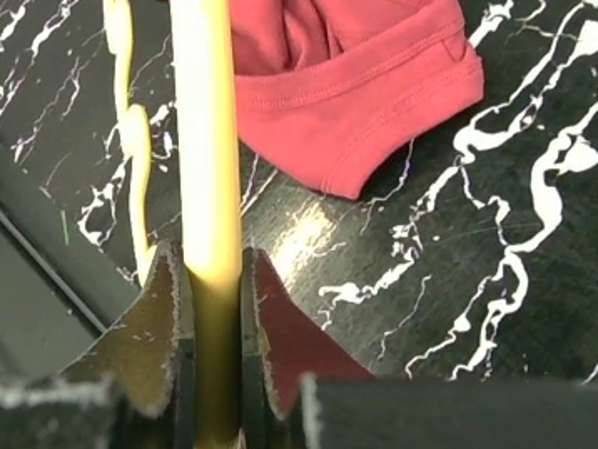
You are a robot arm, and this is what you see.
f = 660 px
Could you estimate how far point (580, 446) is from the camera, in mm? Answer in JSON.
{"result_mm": 34}
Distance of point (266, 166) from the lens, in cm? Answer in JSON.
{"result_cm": 37.1}
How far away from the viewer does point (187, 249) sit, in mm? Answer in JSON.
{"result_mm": 121}
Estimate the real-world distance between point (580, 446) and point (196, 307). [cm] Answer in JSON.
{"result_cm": 9.0}
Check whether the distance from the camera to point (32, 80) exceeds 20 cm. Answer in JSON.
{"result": true}
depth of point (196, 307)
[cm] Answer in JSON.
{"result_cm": 11.8}
